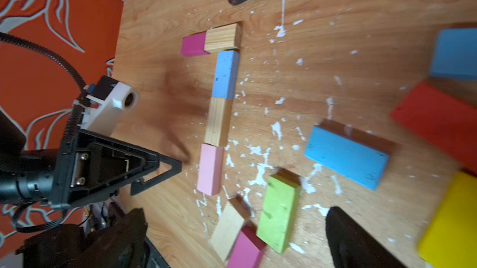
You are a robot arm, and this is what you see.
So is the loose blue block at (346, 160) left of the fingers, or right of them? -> right
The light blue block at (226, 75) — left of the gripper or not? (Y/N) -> Y.
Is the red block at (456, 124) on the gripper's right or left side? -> right
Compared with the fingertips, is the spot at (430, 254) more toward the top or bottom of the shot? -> Bottom.
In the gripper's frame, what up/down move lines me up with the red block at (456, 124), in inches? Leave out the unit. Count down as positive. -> -1.0
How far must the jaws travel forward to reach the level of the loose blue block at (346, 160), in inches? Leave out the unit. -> 2.5
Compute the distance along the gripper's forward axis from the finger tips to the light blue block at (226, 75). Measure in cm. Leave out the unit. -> 18.7
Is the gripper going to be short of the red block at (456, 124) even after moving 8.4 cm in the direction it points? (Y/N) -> N.
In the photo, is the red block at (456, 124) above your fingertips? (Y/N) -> Y.
